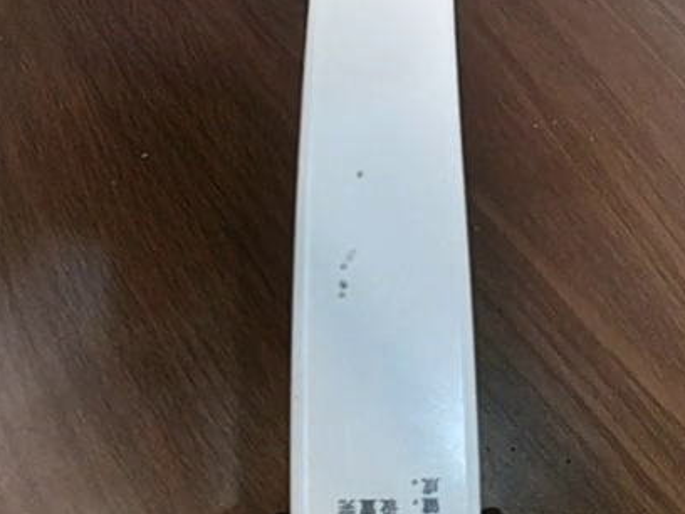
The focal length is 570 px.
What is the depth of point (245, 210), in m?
0.144
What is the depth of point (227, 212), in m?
0.143
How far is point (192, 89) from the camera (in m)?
0.157
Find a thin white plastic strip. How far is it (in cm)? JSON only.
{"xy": [386, 504], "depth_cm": 7.7}
